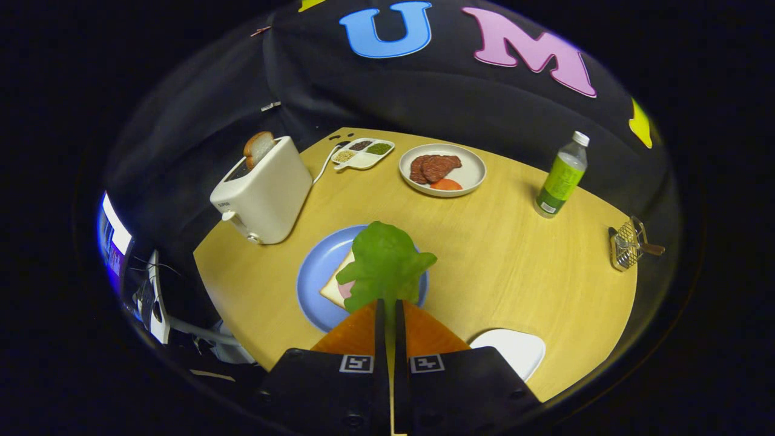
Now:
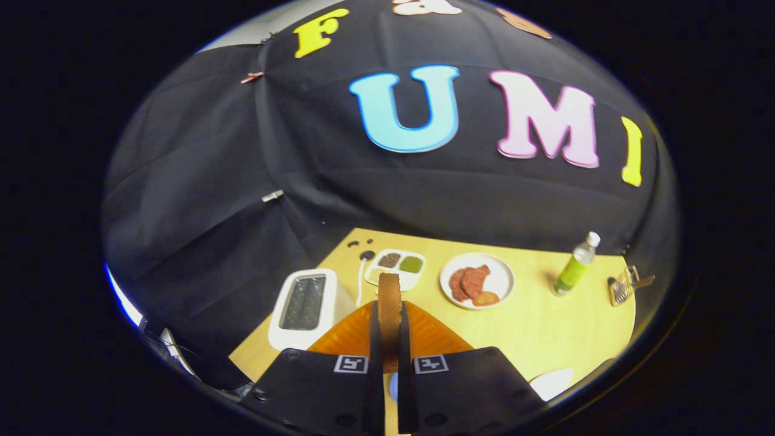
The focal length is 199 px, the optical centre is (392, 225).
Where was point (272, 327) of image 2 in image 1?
[224, 183]
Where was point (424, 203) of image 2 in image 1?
[404, 102]
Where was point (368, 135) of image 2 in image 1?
[353, 50]
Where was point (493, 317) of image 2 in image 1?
[450, 209]
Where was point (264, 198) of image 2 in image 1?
[262, 109]
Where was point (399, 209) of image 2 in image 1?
[382, 110]
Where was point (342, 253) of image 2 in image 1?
[321, 144]
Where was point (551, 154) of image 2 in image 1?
[535, 69]
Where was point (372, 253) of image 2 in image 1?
[347, 142]
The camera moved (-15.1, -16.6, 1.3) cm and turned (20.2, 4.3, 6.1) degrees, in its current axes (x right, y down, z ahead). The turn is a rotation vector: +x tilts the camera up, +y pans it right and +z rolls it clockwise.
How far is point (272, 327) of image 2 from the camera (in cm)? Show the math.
Match in image 1: (224, 183)
Lens distortion: too large to triangulate
Depth by eye ≈ 25.6 cm
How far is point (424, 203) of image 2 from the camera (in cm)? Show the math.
Match in image 1: (404, 102)
Lens distortion: too large to triangulate
Depth by eye ≈ 65.2 cm
